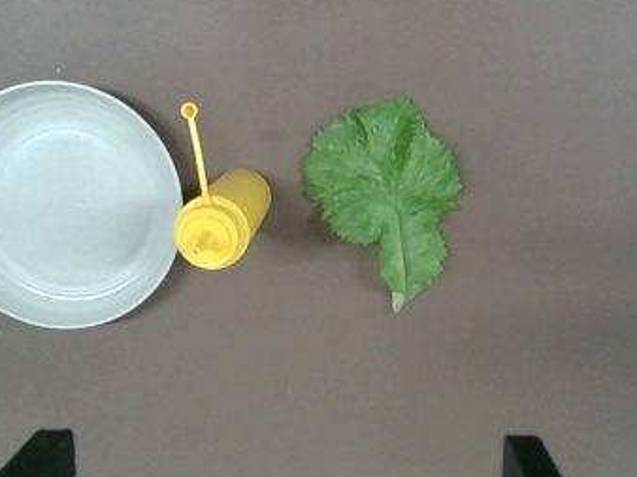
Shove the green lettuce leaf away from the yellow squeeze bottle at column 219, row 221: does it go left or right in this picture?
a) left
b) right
b) right
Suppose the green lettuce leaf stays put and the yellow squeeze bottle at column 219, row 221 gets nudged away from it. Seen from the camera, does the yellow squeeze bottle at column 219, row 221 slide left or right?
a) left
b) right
a) left
